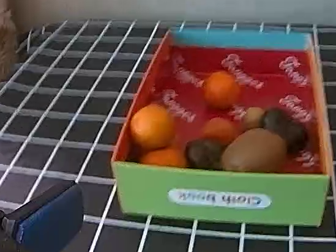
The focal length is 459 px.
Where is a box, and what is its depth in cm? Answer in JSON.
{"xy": [223, 196], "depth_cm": 33.8}
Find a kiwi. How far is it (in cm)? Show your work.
Pixel: (253, 150)
Endpoints: (224, 150), (286, 150)
Apparent span = 286 - 224 = 62 px
Physical span: about 5.2 cm
Depth = focal length * physical span / apparent span = 459 * 5.2 / 62 = 38.5 cm
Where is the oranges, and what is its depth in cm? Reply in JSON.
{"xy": [152, 125], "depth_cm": 37.1}
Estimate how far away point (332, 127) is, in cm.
46.7
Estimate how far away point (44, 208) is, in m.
0.10
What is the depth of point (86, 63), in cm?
58.1
